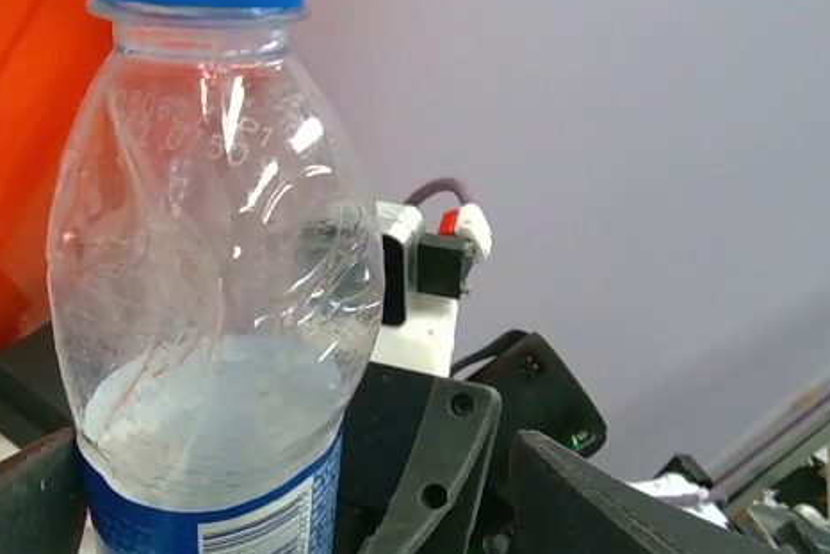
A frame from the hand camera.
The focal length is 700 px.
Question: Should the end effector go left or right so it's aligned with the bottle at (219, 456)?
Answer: left

